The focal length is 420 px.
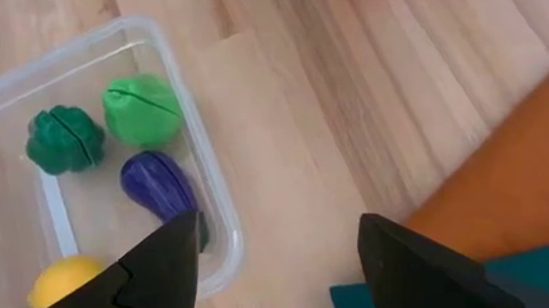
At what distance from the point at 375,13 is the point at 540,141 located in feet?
0.434

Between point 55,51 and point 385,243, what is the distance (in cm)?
23.3

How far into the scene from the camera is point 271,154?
0.282 metres

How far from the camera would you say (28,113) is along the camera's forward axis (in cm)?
30.9

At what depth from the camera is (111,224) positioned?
0.278m

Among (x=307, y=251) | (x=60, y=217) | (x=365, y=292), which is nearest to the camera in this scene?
(x=365, y=292)

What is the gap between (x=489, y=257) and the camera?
24.1cm

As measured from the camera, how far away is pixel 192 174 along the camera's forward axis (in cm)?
28.2

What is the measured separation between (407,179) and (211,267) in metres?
0.136

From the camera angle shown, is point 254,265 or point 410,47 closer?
point 254,265

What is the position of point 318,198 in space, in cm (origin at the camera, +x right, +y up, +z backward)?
(2.7, -2.9, -27.1)

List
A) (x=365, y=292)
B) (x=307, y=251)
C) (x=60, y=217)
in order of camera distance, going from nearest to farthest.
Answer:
(x=365, y=292) < (x=307, y=251) < (x=60, y=217)

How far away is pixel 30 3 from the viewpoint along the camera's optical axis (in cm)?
34.2

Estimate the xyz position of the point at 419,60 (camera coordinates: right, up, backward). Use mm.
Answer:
(96, 62, -288)

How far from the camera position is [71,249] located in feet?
0.908

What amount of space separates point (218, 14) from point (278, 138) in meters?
0.111

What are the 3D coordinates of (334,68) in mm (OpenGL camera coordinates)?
(41, 59, -294)

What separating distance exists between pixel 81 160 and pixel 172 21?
0.133 meters

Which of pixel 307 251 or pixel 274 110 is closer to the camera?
pixel 307 251

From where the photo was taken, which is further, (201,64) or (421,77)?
(201,64)

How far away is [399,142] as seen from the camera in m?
0.275

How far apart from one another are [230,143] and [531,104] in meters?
0.186

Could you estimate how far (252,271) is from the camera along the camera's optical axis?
262 millimetres
